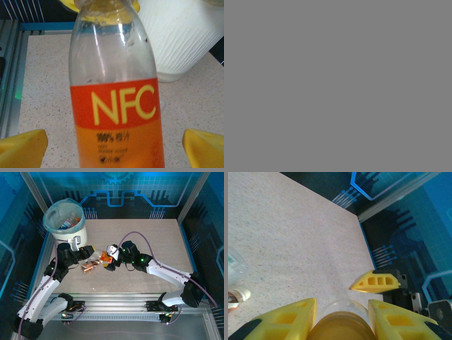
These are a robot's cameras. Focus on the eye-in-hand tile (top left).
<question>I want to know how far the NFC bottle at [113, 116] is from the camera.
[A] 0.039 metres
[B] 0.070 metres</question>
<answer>[B] 0.070 metres</answer>
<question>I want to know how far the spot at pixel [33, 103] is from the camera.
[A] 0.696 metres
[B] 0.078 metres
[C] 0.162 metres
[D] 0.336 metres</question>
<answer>[D] 0.336 metres</answer>
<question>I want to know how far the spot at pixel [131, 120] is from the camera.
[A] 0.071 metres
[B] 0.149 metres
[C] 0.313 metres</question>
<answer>[A] 0.071 metres</answer>
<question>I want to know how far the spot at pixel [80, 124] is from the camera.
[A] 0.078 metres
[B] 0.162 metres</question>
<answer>[A] 0.078 metres</answer>
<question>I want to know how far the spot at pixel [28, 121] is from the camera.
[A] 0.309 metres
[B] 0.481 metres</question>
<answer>[A] 0.309 metres</answer>
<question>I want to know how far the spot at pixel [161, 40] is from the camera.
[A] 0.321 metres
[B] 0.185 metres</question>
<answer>[A] 0.321 metres</answer>
